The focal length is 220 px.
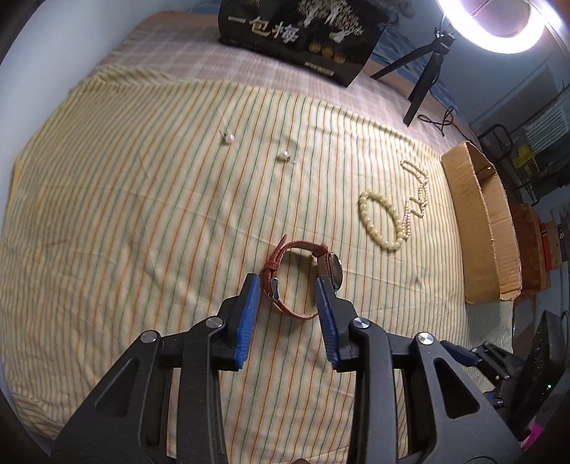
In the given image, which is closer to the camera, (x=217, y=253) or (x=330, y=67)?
(x=217, y=253)

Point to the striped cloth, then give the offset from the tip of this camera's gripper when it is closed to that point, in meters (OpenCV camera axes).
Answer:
[143,221], offset (-0.112, -0.038, 0.016)

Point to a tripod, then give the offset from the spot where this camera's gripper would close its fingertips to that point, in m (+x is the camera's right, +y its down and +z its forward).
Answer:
(423, 78), offset (0.238, -0.286, 0.127)

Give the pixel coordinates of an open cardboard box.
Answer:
(491,228)

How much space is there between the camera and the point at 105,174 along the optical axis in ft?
0.47

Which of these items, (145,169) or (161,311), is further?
(145,169)

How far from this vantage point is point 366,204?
217mm

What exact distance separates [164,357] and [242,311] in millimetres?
39

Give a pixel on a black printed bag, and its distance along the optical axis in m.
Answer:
(295, 36), 0.228 m

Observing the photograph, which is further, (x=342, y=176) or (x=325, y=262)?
(x=342, y=176)

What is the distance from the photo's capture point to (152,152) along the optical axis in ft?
0.54

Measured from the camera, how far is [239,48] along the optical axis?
25.4 centimetres

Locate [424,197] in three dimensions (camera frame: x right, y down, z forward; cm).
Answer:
(18.9, -3.7, 25.6)

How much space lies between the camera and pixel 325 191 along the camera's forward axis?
0.21 metres

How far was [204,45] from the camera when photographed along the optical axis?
0.782ft

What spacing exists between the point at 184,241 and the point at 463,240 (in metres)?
0.35

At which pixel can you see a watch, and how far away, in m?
[337,272], 0.164 m

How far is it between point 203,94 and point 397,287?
0.29m

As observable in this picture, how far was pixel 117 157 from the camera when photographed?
151mm

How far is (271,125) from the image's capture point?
0.21 meters

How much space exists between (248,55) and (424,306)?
1.337ft

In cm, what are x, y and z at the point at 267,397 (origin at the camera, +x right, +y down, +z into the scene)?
(-1.5, 13.6, 13.4)

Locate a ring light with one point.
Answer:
[498, 39]
